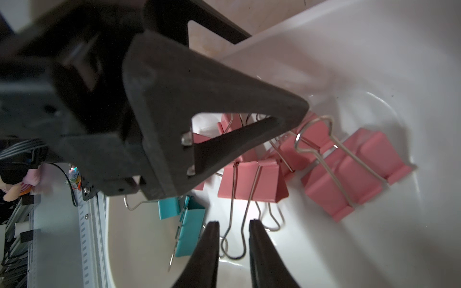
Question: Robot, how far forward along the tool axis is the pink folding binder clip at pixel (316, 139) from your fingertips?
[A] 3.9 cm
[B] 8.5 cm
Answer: A

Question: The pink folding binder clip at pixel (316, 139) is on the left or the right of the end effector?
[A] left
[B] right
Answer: B

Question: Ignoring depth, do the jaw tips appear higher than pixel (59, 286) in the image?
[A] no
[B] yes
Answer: B

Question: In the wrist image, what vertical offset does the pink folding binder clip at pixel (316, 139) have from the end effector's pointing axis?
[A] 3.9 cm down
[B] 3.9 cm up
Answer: B

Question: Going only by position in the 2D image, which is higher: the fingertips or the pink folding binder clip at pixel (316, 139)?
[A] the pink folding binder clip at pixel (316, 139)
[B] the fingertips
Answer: A

